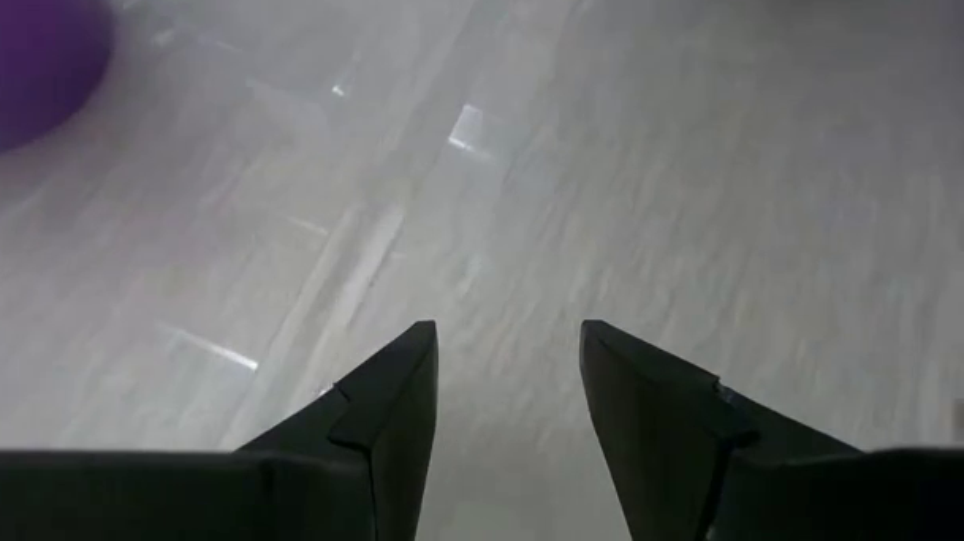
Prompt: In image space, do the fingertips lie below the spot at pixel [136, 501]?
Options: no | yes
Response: no

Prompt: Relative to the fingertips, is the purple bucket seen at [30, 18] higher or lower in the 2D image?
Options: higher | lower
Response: higher

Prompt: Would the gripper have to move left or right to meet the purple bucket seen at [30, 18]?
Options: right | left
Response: left

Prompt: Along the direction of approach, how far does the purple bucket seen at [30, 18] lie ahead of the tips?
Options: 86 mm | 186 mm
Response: 86 mm

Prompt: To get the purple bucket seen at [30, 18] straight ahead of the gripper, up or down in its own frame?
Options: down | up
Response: up

